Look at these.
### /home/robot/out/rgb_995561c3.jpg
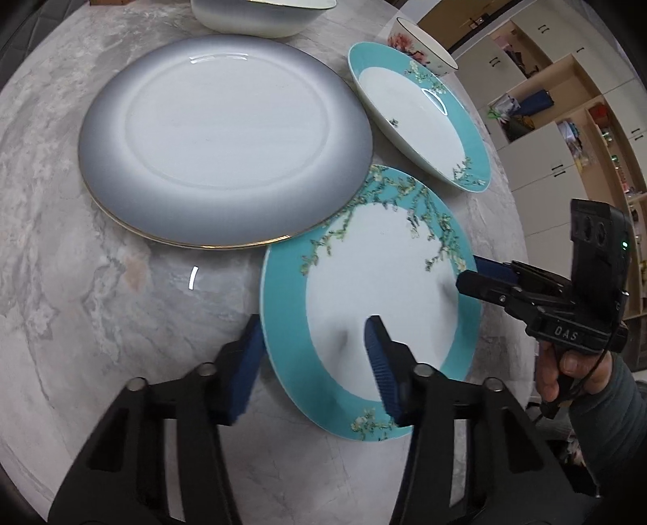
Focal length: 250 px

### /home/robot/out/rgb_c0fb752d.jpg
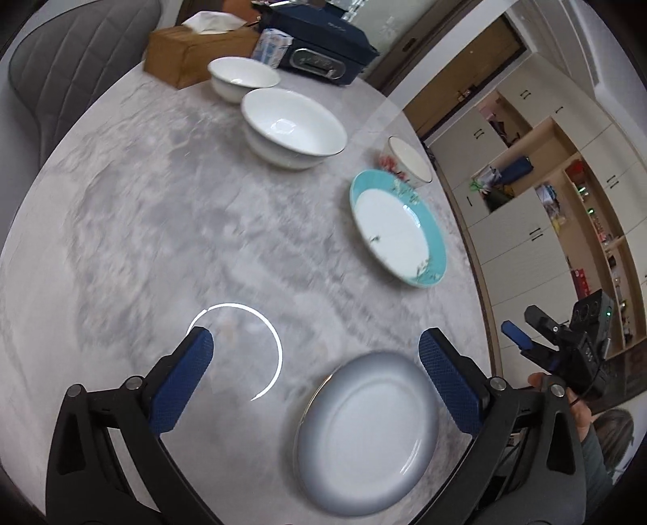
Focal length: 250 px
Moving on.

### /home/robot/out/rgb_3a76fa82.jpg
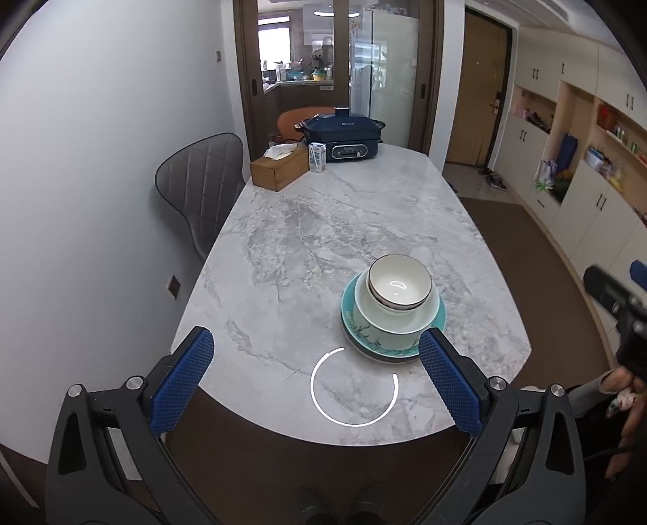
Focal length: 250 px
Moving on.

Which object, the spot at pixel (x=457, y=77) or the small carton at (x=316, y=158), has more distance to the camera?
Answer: The spot at pixel (x=457, y=77).
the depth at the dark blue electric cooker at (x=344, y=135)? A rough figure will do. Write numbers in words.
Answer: Ninety centimetres.
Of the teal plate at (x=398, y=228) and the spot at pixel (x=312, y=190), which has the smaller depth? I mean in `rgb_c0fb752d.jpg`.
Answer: The spot at pixel (x=312, y=190).
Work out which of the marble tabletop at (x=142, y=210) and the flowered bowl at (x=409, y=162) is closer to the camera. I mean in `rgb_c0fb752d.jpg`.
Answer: The marble tabletop.
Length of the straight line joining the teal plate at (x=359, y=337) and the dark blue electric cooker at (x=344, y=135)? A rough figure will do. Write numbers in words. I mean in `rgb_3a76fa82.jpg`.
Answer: Seventy-nine centimetres.
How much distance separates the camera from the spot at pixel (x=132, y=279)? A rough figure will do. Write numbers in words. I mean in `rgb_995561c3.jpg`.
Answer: Ten centimetres.
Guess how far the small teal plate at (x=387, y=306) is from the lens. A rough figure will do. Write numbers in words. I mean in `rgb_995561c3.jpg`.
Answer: Sixteen centimetres.
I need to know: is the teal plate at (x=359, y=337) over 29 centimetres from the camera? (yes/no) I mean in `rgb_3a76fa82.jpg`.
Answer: Yes.
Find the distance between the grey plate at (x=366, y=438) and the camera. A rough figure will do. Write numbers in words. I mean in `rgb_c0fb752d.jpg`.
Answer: Twenty-two centimetres.
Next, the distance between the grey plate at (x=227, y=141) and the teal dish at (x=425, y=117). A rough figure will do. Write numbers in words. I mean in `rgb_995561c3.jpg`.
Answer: Twenty-three centimetres.
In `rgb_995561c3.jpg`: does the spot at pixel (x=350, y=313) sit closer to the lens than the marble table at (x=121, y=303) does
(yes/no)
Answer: No.
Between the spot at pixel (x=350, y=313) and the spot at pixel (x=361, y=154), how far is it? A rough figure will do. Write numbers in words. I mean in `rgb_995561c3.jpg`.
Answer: Eleven centimetres.
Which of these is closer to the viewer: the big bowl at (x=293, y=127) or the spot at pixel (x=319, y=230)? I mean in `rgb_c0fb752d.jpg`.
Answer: The spot at pixel (x=319, y=230).
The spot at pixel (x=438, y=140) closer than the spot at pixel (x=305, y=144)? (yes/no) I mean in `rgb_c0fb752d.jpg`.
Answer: No.
